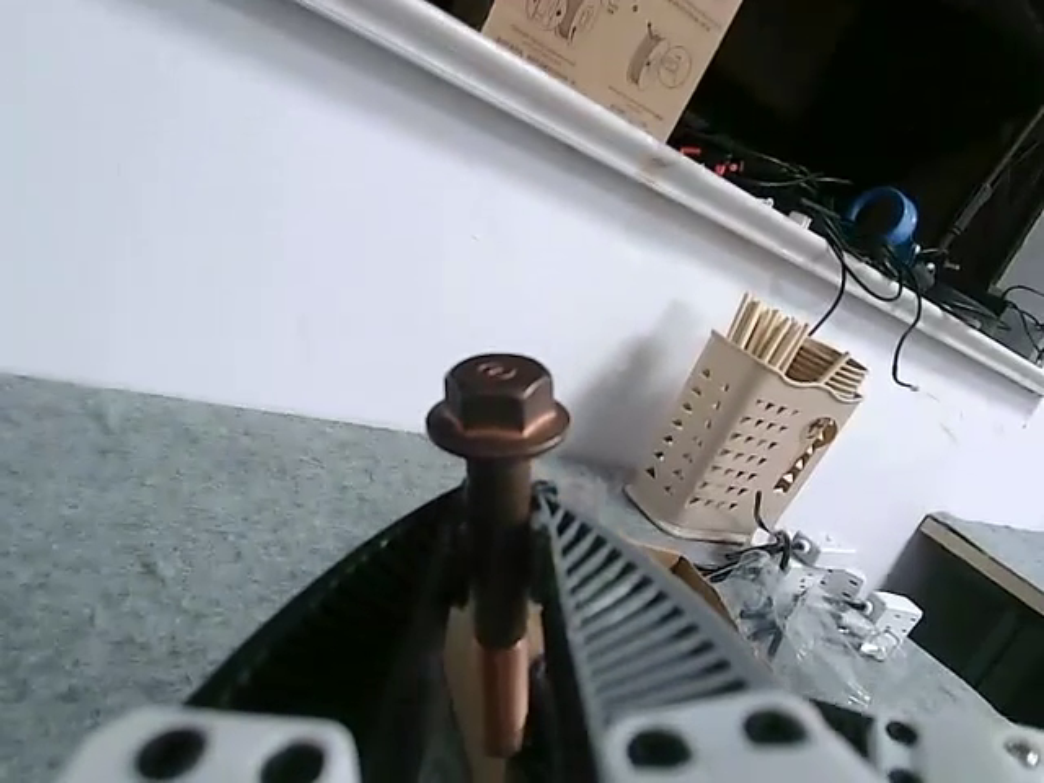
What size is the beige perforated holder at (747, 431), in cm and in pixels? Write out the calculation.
Physical span ≈ 14.8 cm
Edges: (691, 537), (781, 376)
Apparent span = sqrt((781 - 691)^2 + (537 - 376)^2) = 184 px
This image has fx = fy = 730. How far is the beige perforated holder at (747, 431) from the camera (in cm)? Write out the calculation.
Depth = focal length * physical span / apparent span = 730 * 14.8 / 184 = 58.7 cm
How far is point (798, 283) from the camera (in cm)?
71.7
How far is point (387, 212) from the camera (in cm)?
45.8
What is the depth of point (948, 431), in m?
0.95
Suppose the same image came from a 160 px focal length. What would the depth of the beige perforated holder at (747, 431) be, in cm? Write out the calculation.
Depth = focal length * physical span / apparent span = 160 * 14.8 / 184 = 12.9 cm
